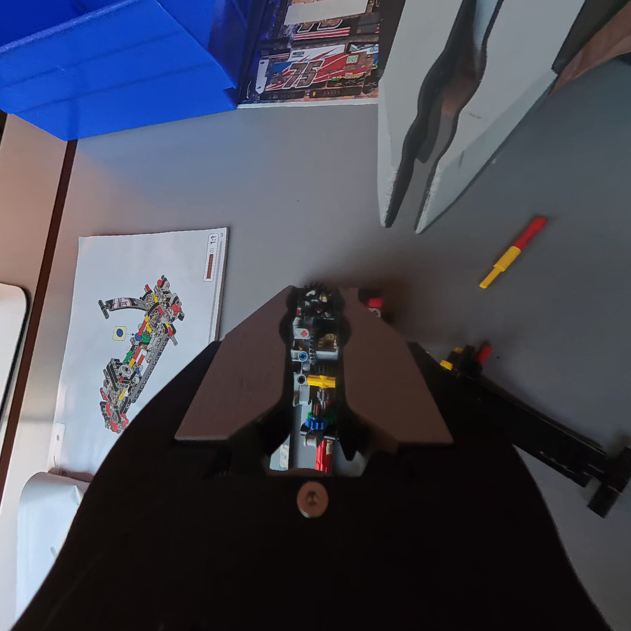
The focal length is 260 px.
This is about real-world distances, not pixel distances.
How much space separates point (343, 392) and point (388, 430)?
15 millimetres

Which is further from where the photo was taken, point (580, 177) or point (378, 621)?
point (580, 177)

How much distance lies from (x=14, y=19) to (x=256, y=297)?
0.431 m

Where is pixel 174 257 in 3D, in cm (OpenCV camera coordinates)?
(-14.2, -5.8, 26.6)

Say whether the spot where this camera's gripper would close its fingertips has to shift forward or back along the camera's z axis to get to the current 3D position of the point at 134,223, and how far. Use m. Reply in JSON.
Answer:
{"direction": "forward", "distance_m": 0.140}

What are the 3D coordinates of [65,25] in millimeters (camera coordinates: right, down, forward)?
(-184, -213, 195)

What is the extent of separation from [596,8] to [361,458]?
236mm

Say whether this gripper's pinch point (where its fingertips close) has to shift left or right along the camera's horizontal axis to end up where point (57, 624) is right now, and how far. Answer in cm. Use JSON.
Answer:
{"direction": "left", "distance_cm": 3.6}

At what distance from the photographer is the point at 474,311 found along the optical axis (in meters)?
0.183

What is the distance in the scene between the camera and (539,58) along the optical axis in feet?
0.300

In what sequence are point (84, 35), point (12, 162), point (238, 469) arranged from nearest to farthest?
1. point (238, 469)
2. point (84, 35)
3. point (12, 162)

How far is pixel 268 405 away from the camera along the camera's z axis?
0.236 feet

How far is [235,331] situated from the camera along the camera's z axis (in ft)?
0.326

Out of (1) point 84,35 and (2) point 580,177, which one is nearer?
(2) point 580,177

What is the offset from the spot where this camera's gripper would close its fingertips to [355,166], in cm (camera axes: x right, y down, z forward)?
(3.4, -11.0, 7.1)

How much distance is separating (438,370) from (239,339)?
0.068m

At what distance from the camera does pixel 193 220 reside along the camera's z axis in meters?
0.268

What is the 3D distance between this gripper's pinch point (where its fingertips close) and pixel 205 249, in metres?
0.155

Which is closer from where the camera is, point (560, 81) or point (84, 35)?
point (560, 81)

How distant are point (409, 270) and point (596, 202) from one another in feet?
0.393

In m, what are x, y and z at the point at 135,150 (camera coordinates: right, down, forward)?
(-0.208, -0.191, 0.306)

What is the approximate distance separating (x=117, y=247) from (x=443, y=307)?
331mm

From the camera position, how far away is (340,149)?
22.9 cm

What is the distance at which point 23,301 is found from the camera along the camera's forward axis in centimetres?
32.8

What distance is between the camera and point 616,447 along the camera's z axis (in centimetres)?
15.3

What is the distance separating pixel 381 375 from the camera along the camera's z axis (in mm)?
81

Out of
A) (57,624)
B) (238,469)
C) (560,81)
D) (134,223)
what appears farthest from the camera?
(134,223)
